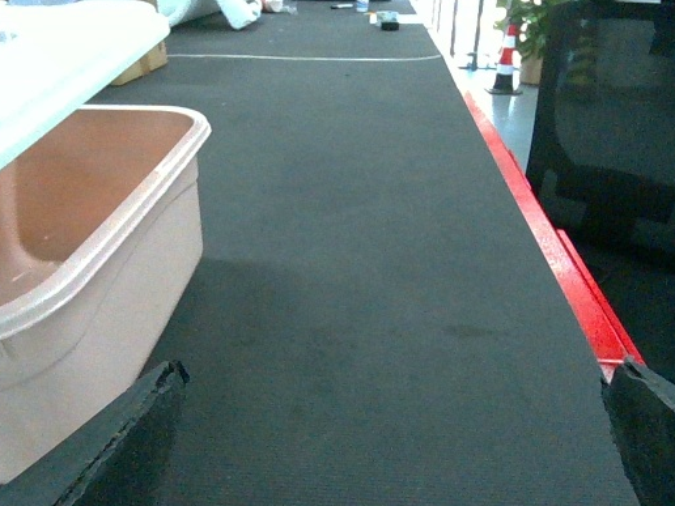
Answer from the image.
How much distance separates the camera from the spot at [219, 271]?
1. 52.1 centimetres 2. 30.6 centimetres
1
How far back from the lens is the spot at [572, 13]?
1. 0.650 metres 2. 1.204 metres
2
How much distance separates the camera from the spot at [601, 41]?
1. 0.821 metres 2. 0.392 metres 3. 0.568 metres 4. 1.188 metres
4
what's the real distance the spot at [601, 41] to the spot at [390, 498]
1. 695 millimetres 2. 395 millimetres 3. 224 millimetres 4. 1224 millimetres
4
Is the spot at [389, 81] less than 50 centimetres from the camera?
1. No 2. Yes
1
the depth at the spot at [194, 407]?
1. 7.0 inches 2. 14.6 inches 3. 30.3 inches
2
